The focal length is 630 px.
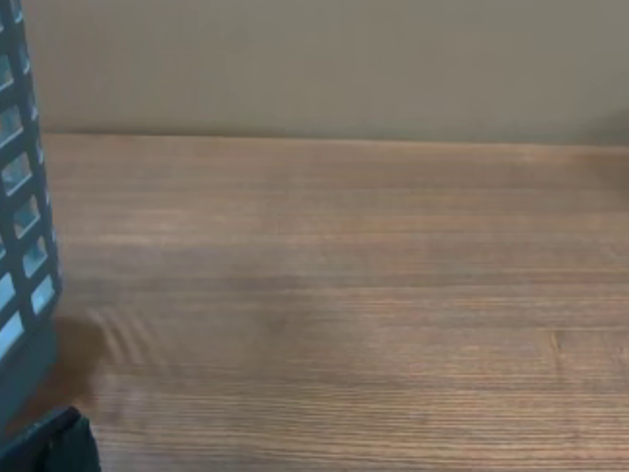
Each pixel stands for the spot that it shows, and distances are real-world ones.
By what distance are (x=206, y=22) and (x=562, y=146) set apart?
354 mm

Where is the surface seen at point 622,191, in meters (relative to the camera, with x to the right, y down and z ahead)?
(0.257, -0.037, 0.496)

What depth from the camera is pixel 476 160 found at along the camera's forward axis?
0.561 m

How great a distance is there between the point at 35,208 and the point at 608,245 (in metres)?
0.363

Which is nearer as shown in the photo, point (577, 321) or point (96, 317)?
point (577, 321)

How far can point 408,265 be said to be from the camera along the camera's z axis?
16.88 inches

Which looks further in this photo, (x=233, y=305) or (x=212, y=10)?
(x=212, y=10)

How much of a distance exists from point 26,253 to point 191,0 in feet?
1.130

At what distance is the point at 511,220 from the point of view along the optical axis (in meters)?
0.469

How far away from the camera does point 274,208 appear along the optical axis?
1.660ft

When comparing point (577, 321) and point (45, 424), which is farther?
point (577, 321)

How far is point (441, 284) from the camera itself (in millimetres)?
409

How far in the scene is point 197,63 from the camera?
0.624 m

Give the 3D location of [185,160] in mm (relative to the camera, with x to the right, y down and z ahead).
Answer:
(-114, -69, 592)

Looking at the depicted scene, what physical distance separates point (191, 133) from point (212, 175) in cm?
12.2

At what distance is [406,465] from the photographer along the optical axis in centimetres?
29.3

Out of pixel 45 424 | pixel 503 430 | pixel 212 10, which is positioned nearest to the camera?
pixel 45 424

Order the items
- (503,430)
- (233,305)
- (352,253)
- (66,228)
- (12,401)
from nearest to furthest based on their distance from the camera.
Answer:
1. (503,430)
2. (12,401)
3. (233,305)
4. (352,253)
5. (66,228)

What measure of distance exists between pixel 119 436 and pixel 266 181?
268 millimetres

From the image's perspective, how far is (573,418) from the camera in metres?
0.305

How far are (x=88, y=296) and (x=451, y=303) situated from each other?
0.230m

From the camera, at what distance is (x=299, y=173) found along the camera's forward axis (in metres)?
0.557

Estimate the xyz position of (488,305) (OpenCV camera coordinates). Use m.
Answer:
(0.109, 0.044, 0.385)
